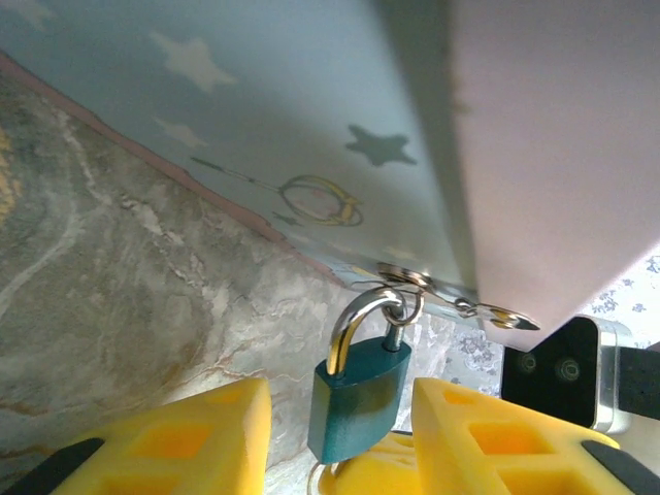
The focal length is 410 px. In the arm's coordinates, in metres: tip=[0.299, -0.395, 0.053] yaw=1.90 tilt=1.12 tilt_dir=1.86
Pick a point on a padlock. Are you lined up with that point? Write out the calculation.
Padlock: at (358, 382)
Spot straight below the gripper: (340, 400)
Gap right in the picture ≈ 0.002 m
Gap up in the picture ≈ 0.006 m
Picture right, in the arm's axes = (cos(yaw), sin(yaw)) = (cos(1.90), sin(1.90)) = (-0.323, 0.946)
Picture up, in the arm's axes = (-sin(yaw), cos(yaw)) = (-0.946, -0.323)
Move = gap right · picture right + gap up · picture up = 0.002 · (-0.323, 0.946) + 0.006 · (-0.946, -0.323) = (-0.006, 0.000) m
New position = tip + move = (0.299, -0.395) + (-0.006, 0.000) = (0.293, -0.395) m
Length of the move = √((-0.006)² + 0.000²) = 0.006 m
Lined up (within 0.02 m)? 0.006 < 0.02, so yes
